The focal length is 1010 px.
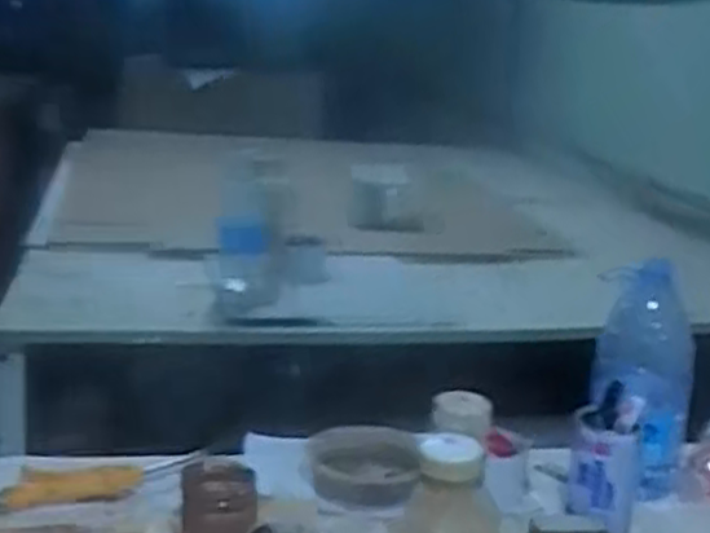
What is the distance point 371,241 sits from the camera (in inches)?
77.36

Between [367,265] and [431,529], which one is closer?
[431,529]

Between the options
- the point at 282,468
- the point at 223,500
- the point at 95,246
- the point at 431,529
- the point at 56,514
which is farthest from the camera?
the point at 95,246

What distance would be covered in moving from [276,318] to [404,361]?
225 mm

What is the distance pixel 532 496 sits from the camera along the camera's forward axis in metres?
1.01

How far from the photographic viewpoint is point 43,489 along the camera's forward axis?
99.3 cm

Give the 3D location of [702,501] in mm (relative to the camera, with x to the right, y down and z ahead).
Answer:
(352, 238, 1003)

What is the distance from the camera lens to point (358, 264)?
5.541 ft

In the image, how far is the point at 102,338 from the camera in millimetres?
1475

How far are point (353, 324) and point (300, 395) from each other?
13.5 centimetres

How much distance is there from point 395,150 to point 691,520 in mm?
1824

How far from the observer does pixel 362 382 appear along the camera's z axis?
61.92 inches

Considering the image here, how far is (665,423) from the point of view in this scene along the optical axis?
3.223 ft

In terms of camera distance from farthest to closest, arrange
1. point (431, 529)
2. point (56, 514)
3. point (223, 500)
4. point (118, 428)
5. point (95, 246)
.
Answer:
point (95, 246) → point (118, 428) → point (56, 514) → point (223, 500) → point (431, 529)

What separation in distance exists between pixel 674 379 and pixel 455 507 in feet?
1.62

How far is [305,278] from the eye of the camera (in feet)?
5.42

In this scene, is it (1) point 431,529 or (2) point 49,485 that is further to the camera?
(2) point 49,485

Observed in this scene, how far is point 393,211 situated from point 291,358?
0.56m

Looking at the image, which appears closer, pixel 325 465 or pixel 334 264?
pixel 325 465

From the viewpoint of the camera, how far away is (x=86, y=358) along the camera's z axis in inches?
57.66

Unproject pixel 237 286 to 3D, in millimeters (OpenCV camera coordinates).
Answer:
(-185, 32, 1627)

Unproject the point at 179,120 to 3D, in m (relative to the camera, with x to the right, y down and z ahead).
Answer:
(-0.482, -0.401, 2.841)
